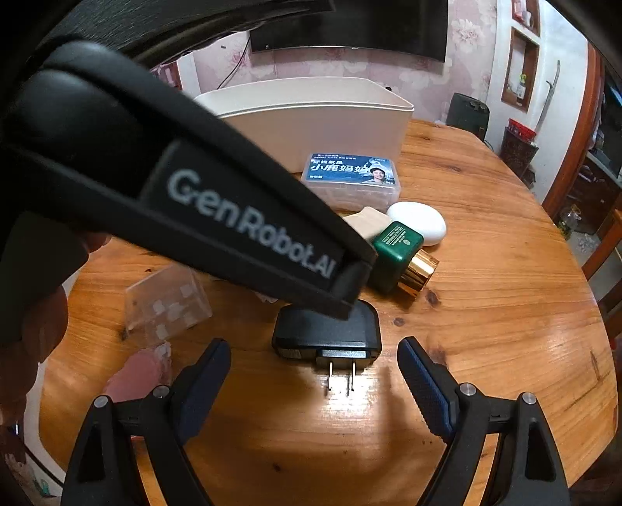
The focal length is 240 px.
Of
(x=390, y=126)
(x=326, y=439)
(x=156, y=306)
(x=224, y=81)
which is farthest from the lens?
(x=224, y=81)

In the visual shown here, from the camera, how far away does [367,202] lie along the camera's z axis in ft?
0.655

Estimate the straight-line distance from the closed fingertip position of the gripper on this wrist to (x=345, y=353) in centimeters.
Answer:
1.9

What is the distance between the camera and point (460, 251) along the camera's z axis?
0.184 m

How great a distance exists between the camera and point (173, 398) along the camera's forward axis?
6.4 cm

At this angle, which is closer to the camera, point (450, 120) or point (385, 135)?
point (385, 135)

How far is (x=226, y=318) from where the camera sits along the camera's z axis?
0.152 metres

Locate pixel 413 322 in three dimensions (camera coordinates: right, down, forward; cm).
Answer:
(6.6, 3.1, 14.8)

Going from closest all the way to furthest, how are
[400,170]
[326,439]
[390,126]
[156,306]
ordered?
[326,439] < [156,306] < [390,126] < [400,170]

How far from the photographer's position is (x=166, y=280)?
6.76 inches

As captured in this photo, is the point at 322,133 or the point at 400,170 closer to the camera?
the point at 322,133

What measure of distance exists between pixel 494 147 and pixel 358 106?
66.12 inches

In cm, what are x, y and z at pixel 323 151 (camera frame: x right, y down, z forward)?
(0.9, -12.9, 22.8)

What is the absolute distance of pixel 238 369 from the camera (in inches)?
5.21

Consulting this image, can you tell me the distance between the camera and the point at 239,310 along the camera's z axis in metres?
0.156

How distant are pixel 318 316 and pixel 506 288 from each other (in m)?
0.168

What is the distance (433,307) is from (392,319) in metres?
0.033

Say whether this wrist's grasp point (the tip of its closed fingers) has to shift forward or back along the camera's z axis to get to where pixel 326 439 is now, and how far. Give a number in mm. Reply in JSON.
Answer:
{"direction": "back", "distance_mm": 21}

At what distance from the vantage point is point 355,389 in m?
0.125

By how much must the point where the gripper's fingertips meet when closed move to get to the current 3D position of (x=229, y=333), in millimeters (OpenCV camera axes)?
(-56, 1, 17)

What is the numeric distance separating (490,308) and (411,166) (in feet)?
0.669

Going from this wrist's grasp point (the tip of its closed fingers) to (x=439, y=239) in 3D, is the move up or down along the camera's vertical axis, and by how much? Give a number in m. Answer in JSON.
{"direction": "up", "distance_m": 0.066}

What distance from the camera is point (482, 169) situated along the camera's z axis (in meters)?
0.285

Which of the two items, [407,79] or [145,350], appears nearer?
[145,350]

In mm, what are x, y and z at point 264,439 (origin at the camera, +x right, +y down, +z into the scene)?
(-27, 90, 108)

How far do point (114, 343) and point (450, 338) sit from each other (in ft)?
0.829

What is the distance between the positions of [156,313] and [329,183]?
0.175m
